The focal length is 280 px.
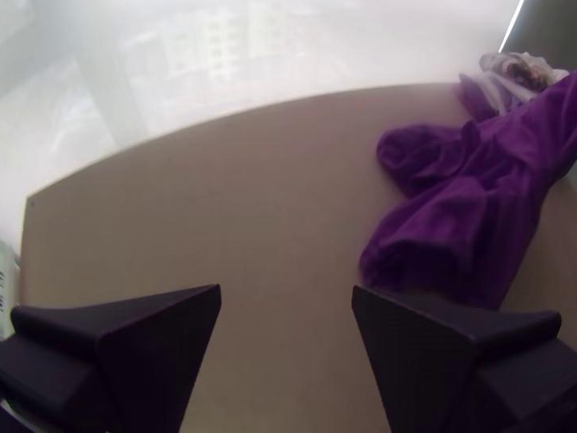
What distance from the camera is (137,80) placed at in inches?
19.04

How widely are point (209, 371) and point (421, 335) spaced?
0.259 meters

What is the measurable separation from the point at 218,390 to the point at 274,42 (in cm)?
67.2

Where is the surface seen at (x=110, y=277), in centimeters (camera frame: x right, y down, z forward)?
(-22.3, 7.6, 29.0)

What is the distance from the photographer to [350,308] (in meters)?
0.294

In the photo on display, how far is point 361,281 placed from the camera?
1.020ft

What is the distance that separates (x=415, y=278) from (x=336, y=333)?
0.112m

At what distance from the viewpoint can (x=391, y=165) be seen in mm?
378

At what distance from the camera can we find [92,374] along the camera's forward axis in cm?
3.6

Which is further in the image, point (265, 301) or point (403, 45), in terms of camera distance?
point (403, 45)

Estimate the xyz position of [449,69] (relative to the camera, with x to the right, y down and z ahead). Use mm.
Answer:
(605, -553, 799)

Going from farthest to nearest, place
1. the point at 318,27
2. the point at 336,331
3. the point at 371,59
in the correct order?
the point at 371,59
the point at 318,27
the point at 336,331

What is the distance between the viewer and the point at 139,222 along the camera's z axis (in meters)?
0.332

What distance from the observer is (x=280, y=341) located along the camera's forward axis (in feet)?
0.893

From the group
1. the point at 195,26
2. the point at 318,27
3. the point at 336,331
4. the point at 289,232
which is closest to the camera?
the point at 336,331

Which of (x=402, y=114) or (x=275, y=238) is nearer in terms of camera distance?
(x=275, y=238)

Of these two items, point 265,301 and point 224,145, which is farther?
point 224,145

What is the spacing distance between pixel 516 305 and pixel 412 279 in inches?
8.18

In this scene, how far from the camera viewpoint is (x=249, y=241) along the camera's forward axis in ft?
1.079

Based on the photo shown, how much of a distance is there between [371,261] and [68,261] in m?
0.404

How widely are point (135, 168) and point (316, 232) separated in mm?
290

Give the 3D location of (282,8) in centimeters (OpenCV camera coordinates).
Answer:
(-1.2, -47.6, 50.1)

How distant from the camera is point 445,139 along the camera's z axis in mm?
370
